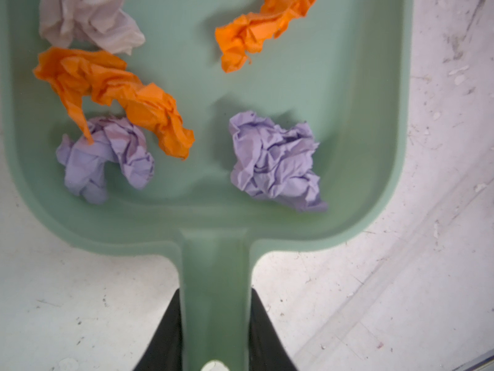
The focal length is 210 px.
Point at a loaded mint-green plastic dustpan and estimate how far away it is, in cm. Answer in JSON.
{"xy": [342, 112], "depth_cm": 9.7}
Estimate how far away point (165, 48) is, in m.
0.089
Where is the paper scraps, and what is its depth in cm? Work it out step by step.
Pixel: (275, 161)
Endpoints: (236, 162), (312, 160)
Apparent span = sqrt((312 - 236)^2 + (162 - 160)^2) = 76 px
Physical span: about 3.2 cm
Distance from the camera = focal length * physical span / apparent span = 210 * 3.2 / 76 = 8.8 cm
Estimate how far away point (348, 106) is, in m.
0.096
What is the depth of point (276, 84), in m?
0.096
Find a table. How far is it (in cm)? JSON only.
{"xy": [21, 305], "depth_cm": 11.5}
